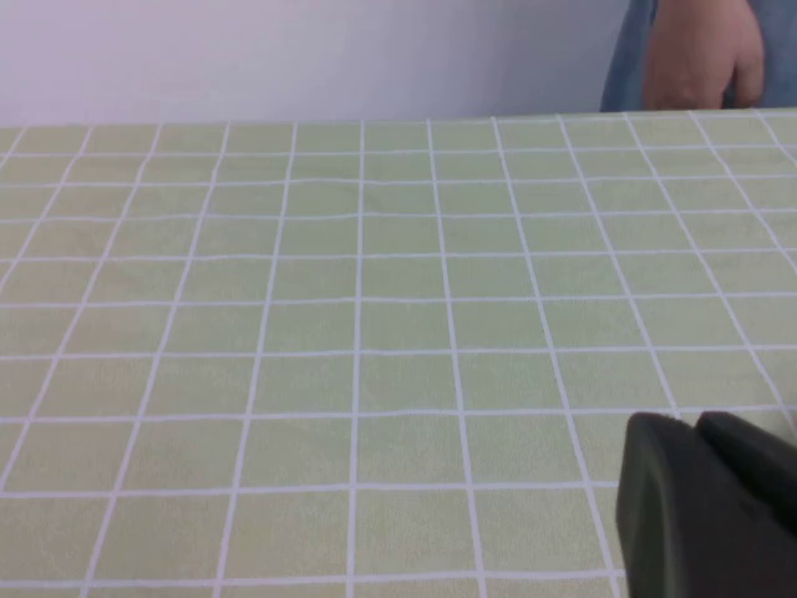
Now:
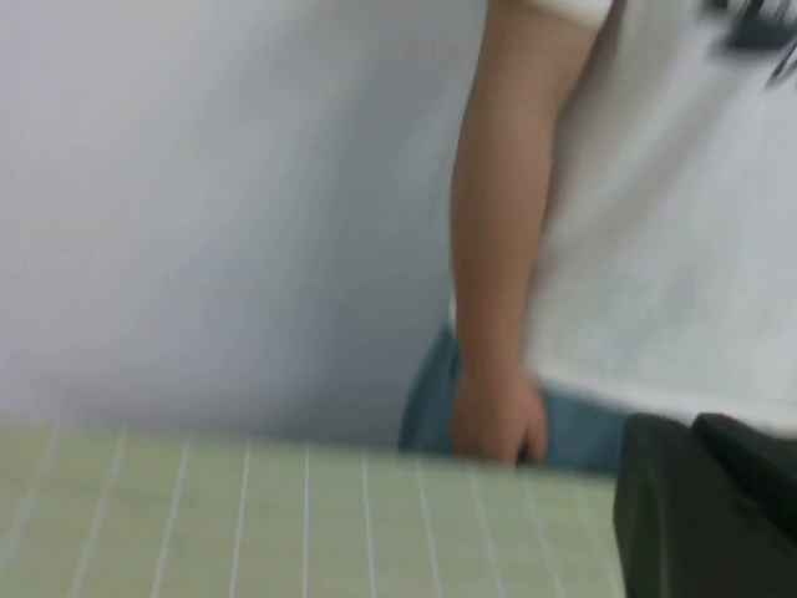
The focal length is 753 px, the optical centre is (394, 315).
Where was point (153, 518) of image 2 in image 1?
[340, 173]
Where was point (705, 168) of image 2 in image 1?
out of view
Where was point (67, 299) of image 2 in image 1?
[214, 39]
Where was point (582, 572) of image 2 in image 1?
out of view
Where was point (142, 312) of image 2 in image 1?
[290, 42]
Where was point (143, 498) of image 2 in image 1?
[326, 160]
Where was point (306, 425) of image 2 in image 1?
hidden
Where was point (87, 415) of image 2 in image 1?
hidden
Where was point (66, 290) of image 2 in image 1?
[211, 29]
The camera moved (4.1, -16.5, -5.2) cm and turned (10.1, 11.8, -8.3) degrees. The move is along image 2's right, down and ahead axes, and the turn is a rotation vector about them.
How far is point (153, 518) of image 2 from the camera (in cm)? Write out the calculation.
Same point in image 1: (340, 173)
Lens distortion: small
Corrected for the turn = (340, 173) rotated by (-10.1, -11.8, 8.3) degrees = (194, 287)
Parallax in y = 287 - 518 = -231 px
Pixels from centre = 287 - 315 = -28 px
Depth = (focal length * move down - pixels from centre * move ahead) / parallax = (753 * (-16.5) - (-28) * (-5.2)) / (-231) = (-12424.5 - 145.6) / (-231) = -12570.1 / (-231) = 54.4 cm
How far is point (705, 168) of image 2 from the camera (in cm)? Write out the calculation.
Same point in image 1: out of view, so can't triangulate
Depth ~ 60.8 cm
